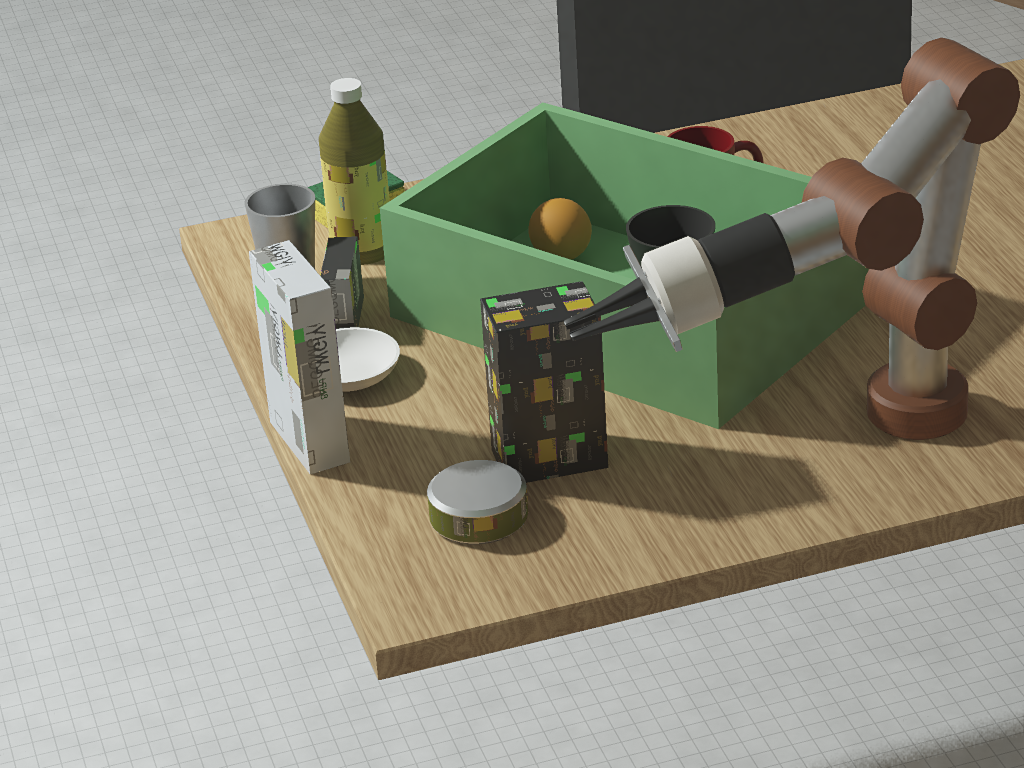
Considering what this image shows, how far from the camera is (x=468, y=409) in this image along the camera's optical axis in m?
2.50

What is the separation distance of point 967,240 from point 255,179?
209.6 cm

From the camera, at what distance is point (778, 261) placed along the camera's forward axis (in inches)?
85.38

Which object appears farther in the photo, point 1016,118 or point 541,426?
point 1016,118

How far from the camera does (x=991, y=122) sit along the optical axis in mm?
2277

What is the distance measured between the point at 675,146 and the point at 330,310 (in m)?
0.47

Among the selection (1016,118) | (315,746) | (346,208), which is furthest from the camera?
(315,746)

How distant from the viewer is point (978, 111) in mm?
2264

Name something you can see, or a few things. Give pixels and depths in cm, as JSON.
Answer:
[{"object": "bottle", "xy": [354, 170], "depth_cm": 268.0}]

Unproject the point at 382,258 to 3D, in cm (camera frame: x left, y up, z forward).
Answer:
(13.0, 12.6, 274.2)

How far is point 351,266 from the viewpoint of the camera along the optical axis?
8.514 ft

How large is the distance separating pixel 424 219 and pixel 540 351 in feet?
0.95

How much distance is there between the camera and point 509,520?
2307mm

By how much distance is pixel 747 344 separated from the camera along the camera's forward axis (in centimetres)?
244.1

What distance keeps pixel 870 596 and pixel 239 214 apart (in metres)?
1.45

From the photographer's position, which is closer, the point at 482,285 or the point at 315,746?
the point at 482,285

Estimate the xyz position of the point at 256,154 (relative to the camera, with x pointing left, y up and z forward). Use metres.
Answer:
(0.438, 0.393, 4.674)

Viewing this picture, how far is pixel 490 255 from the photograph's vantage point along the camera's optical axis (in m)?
2.52
